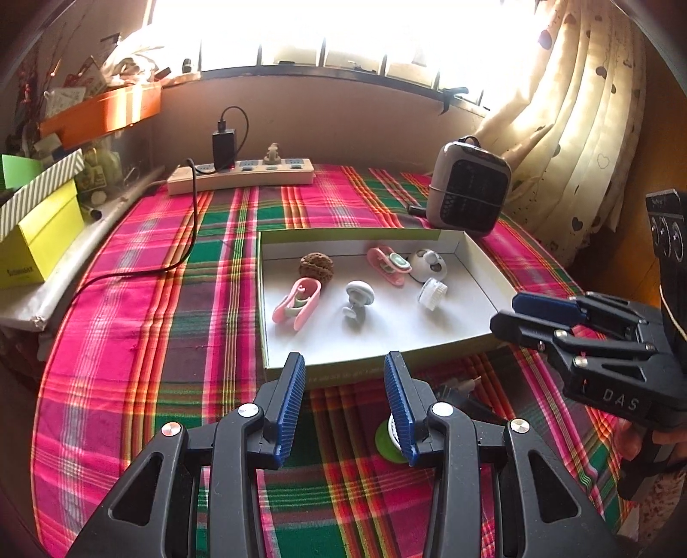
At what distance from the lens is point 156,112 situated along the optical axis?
353mm

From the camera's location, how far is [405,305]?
0.240m

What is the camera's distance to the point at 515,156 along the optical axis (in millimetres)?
466

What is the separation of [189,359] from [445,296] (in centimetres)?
24.1

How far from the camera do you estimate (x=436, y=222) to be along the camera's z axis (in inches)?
13.82

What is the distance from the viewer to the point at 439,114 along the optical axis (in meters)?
0.504

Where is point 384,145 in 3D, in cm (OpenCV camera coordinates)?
(9.7, -34.7, 55.5)

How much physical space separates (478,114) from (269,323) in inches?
27.95

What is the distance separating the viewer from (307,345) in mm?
194

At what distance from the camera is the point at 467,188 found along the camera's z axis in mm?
310

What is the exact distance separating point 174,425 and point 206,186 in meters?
0.406

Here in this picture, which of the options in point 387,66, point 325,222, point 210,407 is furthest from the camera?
point 387,66

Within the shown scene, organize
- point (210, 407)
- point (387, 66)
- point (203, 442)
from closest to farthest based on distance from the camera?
point (203, 442) < point (210, 407) < point (387, 66)

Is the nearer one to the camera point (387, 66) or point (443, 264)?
point (443, 264)

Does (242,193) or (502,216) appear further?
(502,216)

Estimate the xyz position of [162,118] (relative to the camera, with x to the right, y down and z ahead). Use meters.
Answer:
(-0.403, -0.387, 0.390)

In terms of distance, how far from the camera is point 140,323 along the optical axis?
0.593 ft

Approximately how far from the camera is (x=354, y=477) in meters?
0.132

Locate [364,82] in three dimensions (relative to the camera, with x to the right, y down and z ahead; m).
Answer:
(0.047, -0.460, 0.447)

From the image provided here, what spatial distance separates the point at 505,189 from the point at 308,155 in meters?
0.425

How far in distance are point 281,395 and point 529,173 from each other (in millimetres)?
780

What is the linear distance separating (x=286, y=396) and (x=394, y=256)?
0.642 feet

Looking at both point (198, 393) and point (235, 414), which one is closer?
point (235, 414)
